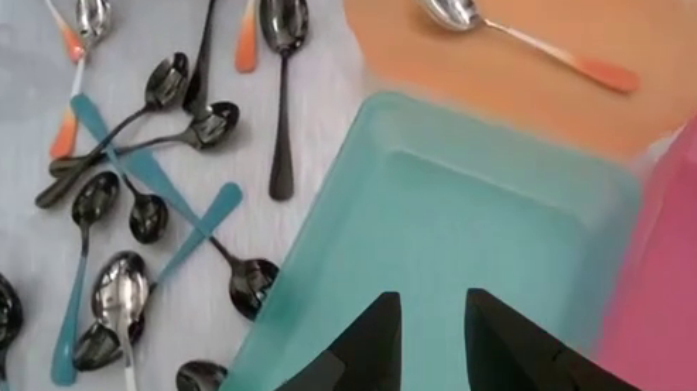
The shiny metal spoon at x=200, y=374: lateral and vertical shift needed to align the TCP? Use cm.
left: 13.4 centimeters, down: 14.0 centimeters
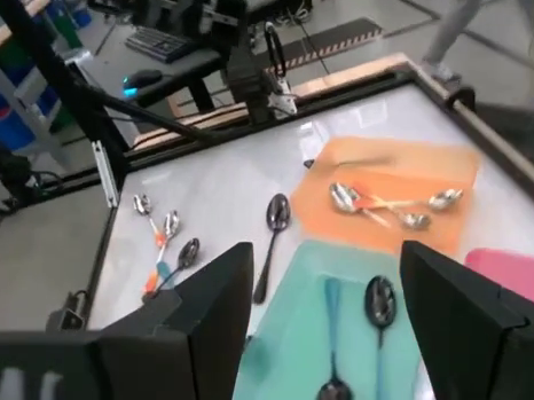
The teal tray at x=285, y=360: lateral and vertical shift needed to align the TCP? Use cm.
left: 1.5 centimeters, down: 30.6 centimeters
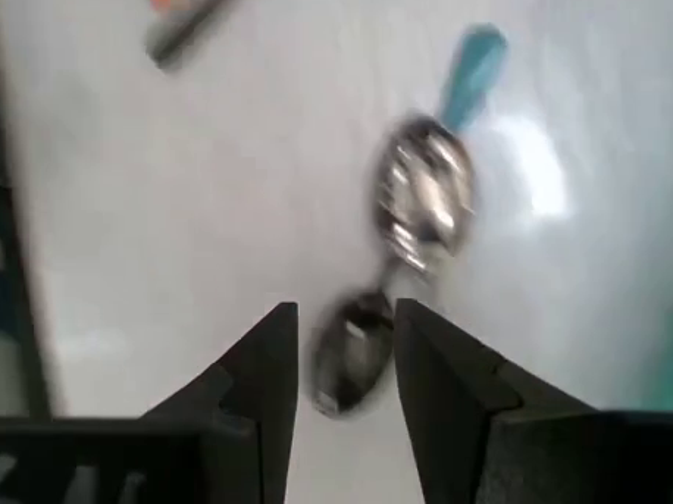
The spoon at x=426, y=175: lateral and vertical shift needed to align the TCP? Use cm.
right: 4.6 centimeters, up: 1.1 centimeters
